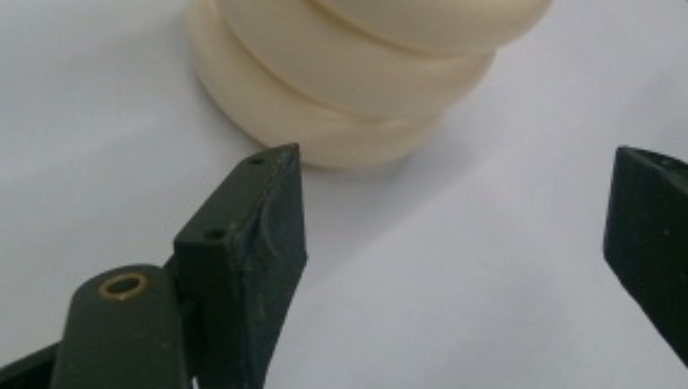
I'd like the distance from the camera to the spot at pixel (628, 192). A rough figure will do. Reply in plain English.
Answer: The distance between the lens and the spot at pixel (628, 192) is 0.09 meters.
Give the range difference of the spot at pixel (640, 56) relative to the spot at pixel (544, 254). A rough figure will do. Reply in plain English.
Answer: The distance from the camera to the spot at pixel (640, 56) minus the distance to the spot at pixel (544, 254) comes out to 0.12 meters.
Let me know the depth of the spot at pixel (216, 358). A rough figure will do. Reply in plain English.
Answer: The spot at pixel (216, 358) has a depth from the camera of 0.08 meters.
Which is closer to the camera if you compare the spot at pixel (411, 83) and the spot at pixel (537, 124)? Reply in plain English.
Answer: Looking at the spot at pixel (411, 83) and the spot at pixel (537, 124), the camera sits closer to the spot at pixel (411, 83).
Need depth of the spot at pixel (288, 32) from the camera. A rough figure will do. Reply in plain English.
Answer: From the viewpoint of this photo, the spot at pixel (288, 32) is 0.14 meters away.
